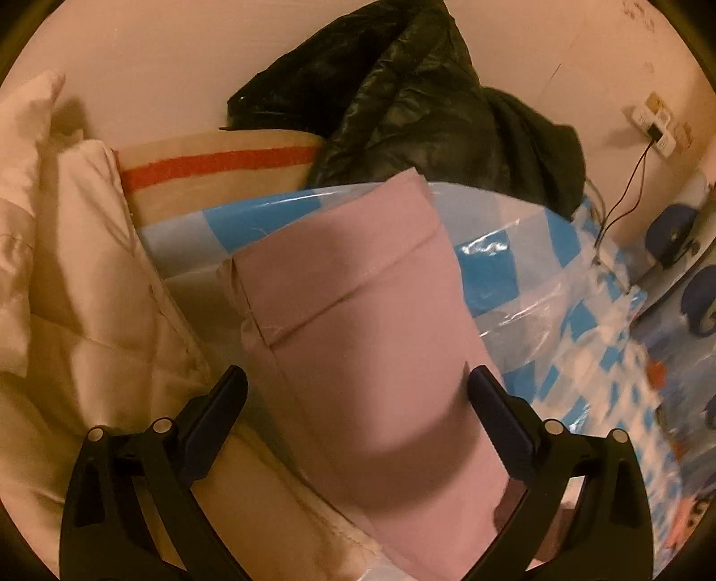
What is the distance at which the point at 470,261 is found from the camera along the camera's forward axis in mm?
150

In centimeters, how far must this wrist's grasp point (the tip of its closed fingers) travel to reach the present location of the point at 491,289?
9.7

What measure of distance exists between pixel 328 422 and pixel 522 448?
6.7cm

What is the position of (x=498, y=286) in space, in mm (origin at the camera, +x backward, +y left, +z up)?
(-158, -90, 5)

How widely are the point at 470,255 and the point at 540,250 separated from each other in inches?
2.75

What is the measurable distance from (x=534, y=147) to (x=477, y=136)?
0.403 feet

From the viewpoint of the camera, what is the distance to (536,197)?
7.59 inches

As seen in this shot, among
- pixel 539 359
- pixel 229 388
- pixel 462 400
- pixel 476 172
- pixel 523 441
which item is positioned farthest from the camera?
pixel 539 359

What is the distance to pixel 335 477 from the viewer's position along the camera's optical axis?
0.307 feet

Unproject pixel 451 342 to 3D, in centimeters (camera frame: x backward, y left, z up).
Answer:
(-11.3, -4.2, -2.1)

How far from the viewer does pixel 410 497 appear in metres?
0.095

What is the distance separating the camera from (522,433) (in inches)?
2.52

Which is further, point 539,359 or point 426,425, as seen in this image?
point 539,359

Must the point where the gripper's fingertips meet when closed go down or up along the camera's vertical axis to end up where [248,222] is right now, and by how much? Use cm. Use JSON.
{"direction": "up", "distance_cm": 6.8}

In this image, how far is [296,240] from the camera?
0.319 ft

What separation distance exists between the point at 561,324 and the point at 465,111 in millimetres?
190

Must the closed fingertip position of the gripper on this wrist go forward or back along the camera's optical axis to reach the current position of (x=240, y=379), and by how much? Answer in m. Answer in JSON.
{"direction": "back", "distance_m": 0.036}

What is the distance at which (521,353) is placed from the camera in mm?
178

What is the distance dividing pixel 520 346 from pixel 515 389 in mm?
43

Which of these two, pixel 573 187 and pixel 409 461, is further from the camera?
pixel 573 187

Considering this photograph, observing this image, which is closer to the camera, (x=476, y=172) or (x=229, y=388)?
(x=229, y=388)

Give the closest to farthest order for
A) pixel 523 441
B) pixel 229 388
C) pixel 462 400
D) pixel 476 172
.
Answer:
1. pixel 523 441
2. pixel 229 388
3. pixel 462 400
4. pixel 476 172

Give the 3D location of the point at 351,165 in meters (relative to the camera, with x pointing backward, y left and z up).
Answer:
(-0.140, 0.002, 0.070)

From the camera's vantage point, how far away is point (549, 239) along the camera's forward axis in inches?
6.68

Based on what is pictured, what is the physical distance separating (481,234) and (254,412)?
151 millimetres

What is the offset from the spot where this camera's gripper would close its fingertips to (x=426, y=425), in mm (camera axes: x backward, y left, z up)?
(29, -30, -19)

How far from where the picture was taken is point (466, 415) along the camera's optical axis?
0.110 meters
